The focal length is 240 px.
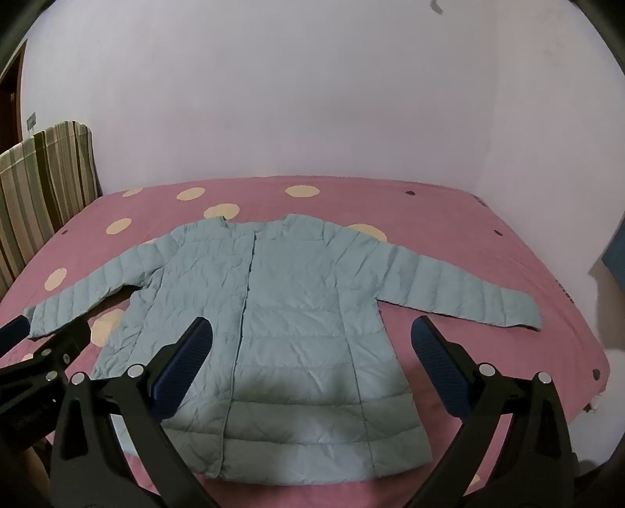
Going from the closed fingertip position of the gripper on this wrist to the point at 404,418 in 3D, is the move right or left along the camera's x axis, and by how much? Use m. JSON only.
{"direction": "right", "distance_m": 0.102}

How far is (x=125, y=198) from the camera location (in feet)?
2.474

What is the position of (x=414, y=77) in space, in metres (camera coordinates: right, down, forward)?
(0.353, -0.624, 0.621)

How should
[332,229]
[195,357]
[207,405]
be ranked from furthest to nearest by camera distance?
[332,229], [207,405], [195,357]

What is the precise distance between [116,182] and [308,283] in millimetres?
1083

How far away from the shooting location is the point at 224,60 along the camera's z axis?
58.6 cm

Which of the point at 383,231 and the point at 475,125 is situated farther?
the point at 475,125

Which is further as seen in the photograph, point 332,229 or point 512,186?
point 512,186

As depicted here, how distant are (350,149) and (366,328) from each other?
0.680 meters

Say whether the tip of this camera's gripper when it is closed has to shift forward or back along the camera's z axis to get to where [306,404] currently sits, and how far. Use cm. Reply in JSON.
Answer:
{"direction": "forward", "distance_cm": 10.5}

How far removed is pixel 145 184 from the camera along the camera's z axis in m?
0.842

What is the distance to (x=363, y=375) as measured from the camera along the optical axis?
267 millimetres

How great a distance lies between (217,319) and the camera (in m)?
0.329

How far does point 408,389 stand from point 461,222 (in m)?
0.581

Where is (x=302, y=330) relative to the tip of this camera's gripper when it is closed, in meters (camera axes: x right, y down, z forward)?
(-0.016, 0.067, 0.194)

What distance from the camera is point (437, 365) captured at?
0.081 metres

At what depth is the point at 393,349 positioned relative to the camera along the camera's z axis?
300mm

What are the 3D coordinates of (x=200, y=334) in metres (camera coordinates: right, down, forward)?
(-0.049, 0.034, 0.093)

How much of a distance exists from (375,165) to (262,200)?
0.445 meters

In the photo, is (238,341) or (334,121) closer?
(238,341)

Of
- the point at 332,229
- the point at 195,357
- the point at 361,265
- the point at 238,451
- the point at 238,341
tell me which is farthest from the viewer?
the point at 332,229

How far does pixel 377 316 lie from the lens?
1.142 feet

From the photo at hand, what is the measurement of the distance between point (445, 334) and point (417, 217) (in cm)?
39.4

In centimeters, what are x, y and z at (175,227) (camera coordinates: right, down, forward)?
(-36.8, -7.5, 56.4)

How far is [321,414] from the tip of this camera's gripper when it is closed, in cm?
16.8

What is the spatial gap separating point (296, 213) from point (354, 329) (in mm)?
376

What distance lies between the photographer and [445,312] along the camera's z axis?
0.355 meters
